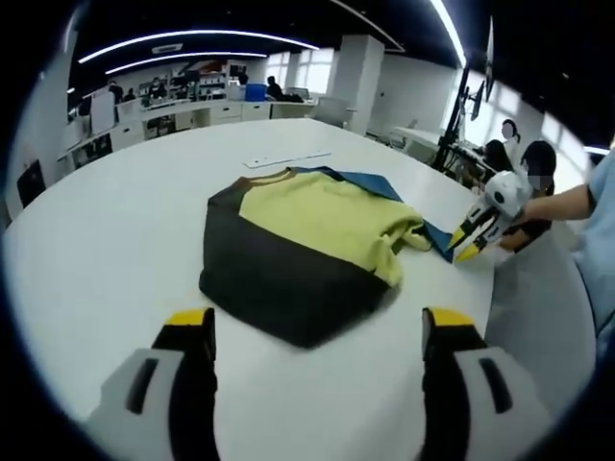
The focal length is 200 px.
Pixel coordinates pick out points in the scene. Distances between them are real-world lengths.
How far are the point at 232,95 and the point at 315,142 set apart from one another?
2.514 metres

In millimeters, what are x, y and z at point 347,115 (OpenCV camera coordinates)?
(492, -1749, 2858)

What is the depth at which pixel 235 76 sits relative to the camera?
372.4 centimetres

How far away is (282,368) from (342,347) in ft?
0.209

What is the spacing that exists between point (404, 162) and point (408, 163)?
25 millimetres

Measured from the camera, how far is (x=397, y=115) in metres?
4.260

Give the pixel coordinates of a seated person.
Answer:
(533, 168)

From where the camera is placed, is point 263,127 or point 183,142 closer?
point 183,142

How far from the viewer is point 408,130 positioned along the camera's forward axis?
2.262 meters

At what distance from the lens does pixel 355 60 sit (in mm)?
3281

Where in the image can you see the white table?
(96, 250)

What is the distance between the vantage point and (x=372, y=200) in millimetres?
389

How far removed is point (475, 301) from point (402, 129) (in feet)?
8.207

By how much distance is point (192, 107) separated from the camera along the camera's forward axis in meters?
1.734

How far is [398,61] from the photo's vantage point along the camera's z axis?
3.565m

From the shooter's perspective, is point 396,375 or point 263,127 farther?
point 263,127

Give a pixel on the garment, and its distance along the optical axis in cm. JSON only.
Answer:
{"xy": [307, 235], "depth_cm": 29.3}

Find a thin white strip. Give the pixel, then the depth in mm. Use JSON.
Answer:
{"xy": [288, 158], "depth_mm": 543}

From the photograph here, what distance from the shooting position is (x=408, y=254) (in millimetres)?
305

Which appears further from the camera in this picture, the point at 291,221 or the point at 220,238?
the point at 291,221

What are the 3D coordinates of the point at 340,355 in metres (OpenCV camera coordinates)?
(0.024, 0.128, 0.169)
